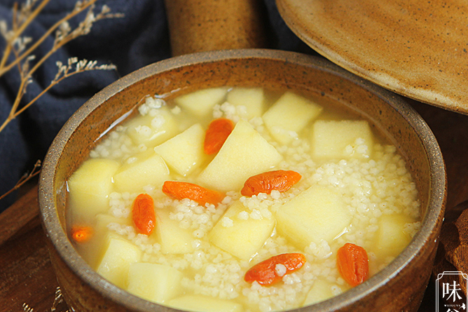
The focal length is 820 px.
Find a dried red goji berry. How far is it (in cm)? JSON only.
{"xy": [191, 192], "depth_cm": 25.7}
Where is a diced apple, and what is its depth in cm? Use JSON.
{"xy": [239, 159], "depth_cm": 26.4}
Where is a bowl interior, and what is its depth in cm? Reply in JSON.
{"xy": [244, 75], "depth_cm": 29.2}
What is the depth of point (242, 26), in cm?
32.3
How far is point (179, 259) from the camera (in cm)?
24.2
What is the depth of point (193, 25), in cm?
32.7
